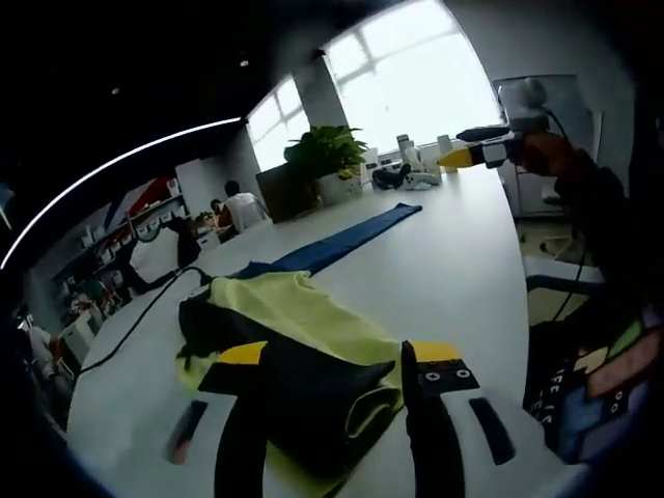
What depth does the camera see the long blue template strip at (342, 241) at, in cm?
42.0

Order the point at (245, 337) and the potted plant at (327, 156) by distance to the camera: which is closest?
point at (245, 337)

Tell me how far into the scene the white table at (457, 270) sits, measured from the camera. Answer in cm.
21.7

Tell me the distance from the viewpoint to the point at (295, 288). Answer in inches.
11.3

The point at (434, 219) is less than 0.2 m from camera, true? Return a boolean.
False

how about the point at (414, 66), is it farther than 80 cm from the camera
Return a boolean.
True

